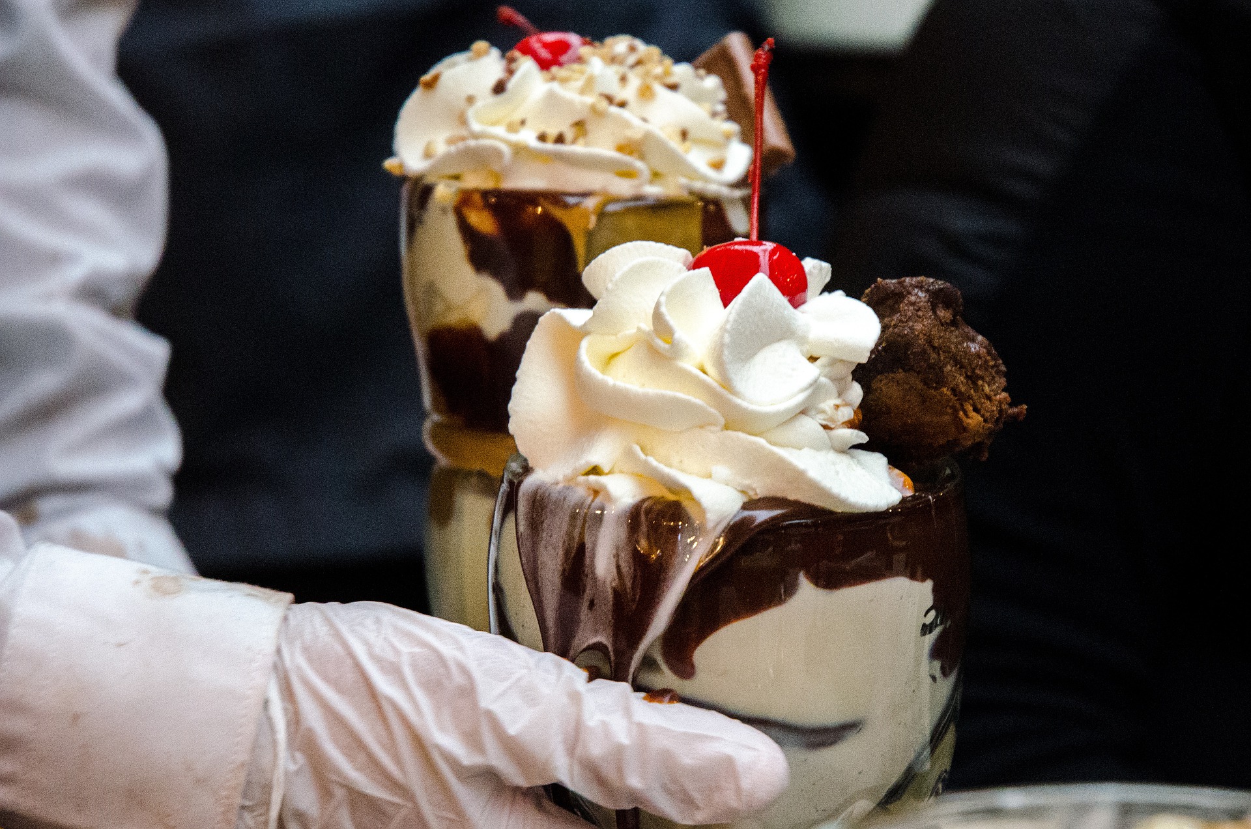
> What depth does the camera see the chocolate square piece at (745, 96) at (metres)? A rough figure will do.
about 0.44 metres
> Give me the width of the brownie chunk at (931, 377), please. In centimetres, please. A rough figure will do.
about 3 centimetres
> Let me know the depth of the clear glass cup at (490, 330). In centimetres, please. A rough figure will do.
about 40 centimetres
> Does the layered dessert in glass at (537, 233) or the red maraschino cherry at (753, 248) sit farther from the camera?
the layered dessert in glass
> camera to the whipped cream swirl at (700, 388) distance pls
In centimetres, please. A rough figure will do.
about 31 centimetres
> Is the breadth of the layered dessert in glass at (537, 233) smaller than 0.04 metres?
nope
